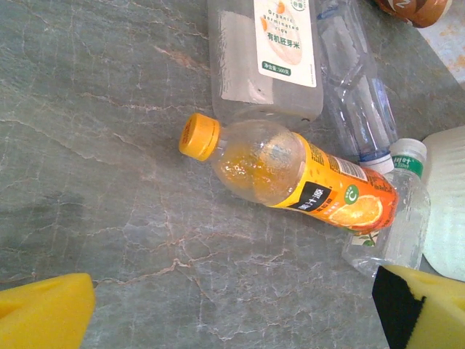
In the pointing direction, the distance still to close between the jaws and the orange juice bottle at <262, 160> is 11 cm.
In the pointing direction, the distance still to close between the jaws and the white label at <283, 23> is 19 cm.
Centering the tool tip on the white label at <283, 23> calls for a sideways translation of 4 cm to the right.
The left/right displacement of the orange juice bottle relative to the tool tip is 2 cm to the right.
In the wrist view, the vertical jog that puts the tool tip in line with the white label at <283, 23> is 8 cm up.
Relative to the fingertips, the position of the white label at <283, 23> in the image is higher.
